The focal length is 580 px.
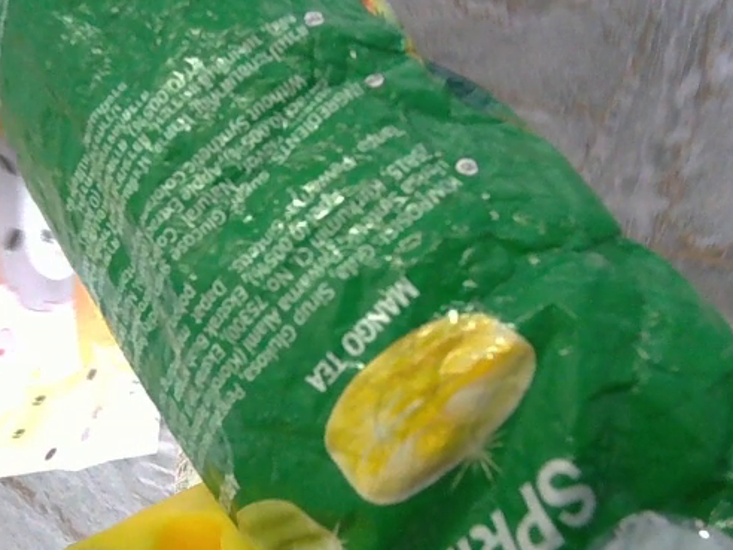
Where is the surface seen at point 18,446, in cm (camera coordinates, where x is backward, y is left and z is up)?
(-24.7, 15.4, -7.6)

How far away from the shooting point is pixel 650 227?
273 millimetres

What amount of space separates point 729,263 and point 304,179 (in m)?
0.255

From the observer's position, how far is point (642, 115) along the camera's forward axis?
0.918 feet

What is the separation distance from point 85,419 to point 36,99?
241 mm

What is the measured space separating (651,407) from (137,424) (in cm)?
32.2

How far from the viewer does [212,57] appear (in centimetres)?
7.0

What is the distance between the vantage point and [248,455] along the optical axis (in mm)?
64

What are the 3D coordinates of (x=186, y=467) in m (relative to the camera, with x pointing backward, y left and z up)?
(-0.342, 0.108, -0.115)

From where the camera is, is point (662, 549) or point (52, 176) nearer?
point (662, 549)

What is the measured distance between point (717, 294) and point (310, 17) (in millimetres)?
249

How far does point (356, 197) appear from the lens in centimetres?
6.4

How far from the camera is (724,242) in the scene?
26.2 cm

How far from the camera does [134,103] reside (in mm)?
71

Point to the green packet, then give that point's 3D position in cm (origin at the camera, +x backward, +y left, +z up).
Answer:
(341, 285), at (-6.1, 0.3, -0.1)

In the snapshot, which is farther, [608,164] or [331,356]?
[608,164]

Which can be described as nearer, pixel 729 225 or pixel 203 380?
pixel 203 380

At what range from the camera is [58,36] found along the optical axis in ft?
0.251
